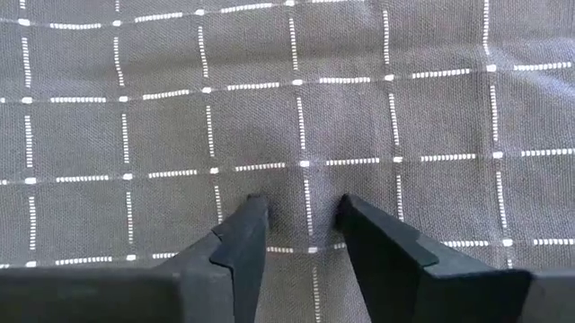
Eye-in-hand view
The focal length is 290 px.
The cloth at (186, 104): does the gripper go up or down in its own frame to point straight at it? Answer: Up
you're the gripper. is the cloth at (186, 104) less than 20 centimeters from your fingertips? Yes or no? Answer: Yes
